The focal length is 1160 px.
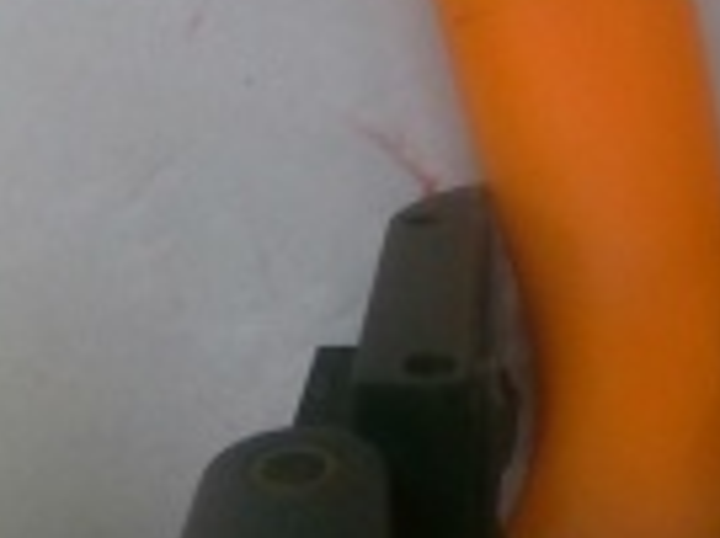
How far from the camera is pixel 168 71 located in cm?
12.3

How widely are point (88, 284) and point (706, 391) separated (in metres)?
0.06

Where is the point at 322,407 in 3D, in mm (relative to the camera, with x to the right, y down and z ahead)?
(-2, 9, 80)

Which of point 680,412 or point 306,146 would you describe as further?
point 306,146

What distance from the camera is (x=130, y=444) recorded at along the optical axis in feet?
0.37

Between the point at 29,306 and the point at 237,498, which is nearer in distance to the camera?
the point at 237,498

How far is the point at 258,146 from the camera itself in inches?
4.72

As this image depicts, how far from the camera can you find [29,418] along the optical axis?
0.12 metres

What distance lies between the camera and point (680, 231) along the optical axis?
8.5cm

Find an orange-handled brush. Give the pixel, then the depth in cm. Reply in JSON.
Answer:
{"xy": [578, 114], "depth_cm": 8.7}

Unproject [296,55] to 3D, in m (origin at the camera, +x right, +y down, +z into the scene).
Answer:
(-0.006, -0.022, 0.122)

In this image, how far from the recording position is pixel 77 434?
0.12 meters

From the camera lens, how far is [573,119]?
0.09m

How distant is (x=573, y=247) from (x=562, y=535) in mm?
21

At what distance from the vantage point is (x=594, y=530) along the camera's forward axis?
0.08 metres
